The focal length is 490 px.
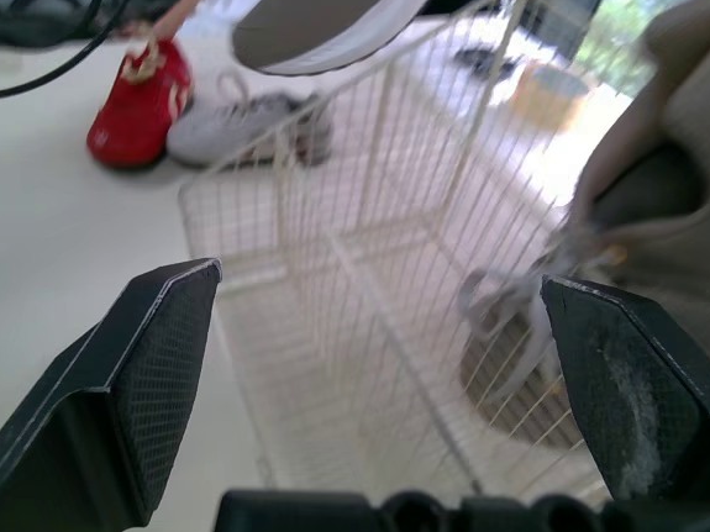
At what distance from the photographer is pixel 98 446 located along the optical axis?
0.060m

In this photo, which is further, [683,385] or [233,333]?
[233,333]

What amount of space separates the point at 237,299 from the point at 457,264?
183mm

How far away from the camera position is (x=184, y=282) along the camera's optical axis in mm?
82

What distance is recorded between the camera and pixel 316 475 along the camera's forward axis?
290 millimetres

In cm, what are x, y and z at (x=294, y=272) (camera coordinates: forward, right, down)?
(39.6, -5.0, 0.4)

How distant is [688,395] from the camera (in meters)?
0.062

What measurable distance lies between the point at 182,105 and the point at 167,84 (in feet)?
0.085

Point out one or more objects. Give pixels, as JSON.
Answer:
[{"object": "wire basket", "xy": [363, 251]}]

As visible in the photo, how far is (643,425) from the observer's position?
6.9cm

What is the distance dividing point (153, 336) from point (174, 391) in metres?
0.013

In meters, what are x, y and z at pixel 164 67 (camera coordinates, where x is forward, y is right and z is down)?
(0.480, -0.193, -0.201)

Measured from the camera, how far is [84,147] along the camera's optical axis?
0.480m

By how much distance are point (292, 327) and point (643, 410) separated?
12.09 inches

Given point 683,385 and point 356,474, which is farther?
point 356,474

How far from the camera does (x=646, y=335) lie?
70 mm

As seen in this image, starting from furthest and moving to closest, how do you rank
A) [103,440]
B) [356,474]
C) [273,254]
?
[273,254] → [356,474] → [103,440]

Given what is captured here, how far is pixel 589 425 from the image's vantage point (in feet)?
0.271
